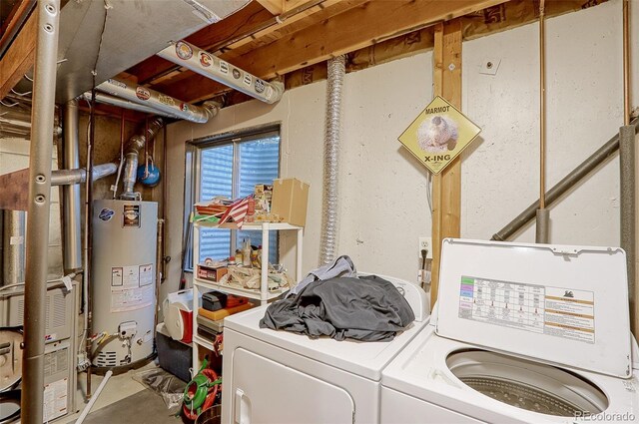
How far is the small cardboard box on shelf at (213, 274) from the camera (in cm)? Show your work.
Edges: (197, 270), (227, 272)
Real span ≈ 21.1 cm
Span in pixels = √((227 - 197)² + (272 - 270)²) = 30 px
Focal length ≈ 300 px
Distance = focal length · real span / span in pixels = 300 · 21.1 / 30 = 211.0 cm
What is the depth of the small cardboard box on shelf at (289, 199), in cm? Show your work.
Edges: (290, 177), (290, 224)
Real span ≈ 33.2 cm
Span in pixels = 224 - 177 = 47 px
Distance = focal length · real span / span in pixels = 300 · 33.2 / 47 = 211.9 cm
